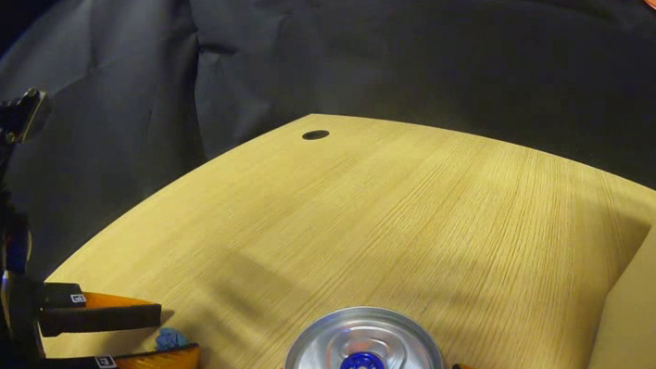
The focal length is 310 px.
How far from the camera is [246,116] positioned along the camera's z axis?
2.636 ft

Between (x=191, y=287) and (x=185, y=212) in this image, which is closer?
(x=191, y=287)

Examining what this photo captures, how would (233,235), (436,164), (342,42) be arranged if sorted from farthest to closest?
(342,42), (436,164), (233,235)

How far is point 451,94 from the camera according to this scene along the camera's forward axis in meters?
0.568

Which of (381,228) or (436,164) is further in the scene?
(436,164)

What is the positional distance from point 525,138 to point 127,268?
724 millimetres

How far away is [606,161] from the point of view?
1.386ft

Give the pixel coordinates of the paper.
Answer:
[170, 339]

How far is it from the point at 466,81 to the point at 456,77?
0.85 inches

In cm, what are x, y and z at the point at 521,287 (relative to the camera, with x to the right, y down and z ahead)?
(17.7, 9.6, 22.3)

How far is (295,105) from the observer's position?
0.774 metres

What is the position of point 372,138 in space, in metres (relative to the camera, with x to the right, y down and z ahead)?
(0.081, -0.102, 0.576)

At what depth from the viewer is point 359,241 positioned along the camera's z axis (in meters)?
0.317

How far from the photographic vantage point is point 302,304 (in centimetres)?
24.8

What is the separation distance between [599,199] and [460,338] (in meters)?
0.367

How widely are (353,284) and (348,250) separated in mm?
50

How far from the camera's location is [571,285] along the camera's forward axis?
0.211 meters

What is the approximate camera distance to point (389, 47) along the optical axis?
0.583 meters
